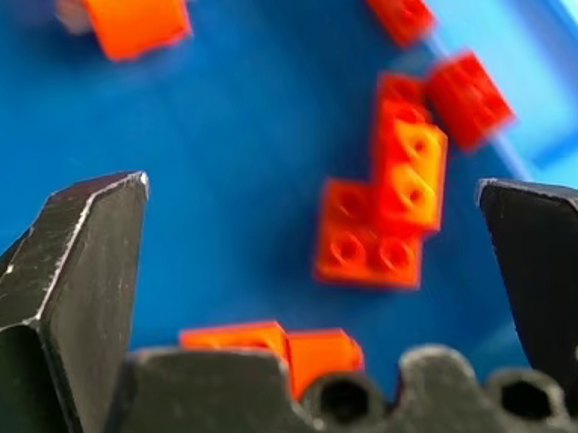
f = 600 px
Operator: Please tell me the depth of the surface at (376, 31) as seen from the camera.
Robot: It's 22.0 centimetres away.
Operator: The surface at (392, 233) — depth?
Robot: Maybe 18.5 centimetres.
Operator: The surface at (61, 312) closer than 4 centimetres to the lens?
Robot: no
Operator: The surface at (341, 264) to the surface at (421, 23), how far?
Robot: About 9.4 centimetres.
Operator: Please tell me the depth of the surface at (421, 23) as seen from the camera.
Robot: It's 21.2 centimetres away.
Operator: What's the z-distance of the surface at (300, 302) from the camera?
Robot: 19.1 centimetres.
